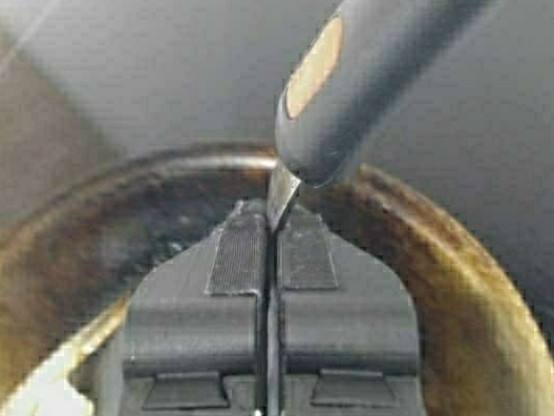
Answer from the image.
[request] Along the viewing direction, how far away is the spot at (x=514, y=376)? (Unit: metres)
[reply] 0.199 metres
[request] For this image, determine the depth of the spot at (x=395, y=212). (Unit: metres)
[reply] 0.226 metres
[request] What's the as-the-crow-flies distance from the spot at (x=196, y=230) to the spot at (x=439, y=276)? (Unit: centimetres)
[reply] 10.0 centimetres
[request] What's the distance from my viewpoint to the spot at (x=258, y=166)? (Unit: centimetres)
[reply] 25.7 centimetres
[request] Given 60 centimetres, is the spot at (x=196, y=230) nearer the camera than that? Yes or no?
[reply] yes
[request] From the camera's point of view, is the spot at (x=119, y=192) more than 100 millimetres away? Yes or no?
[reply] yes
